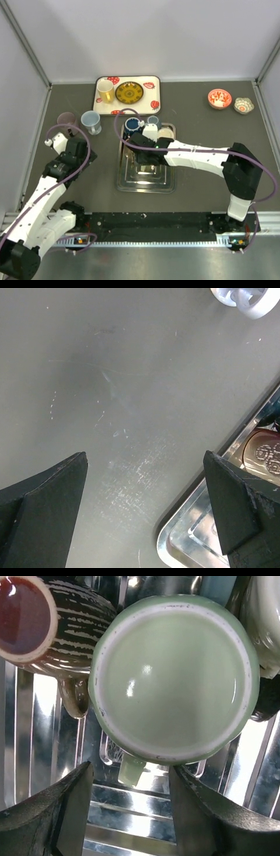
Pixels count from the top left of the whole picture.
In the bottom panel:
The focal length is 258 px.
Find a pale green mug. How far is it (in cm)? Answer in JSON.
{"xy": [173, 687], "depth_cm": 11.5}
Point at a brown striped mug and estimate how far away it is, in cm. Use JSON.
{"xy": [42, 625], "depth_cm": 11.9}
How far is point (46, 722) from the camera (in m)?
0.226
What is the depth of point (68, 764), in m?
0.233
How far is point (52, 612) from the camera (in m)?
0.117
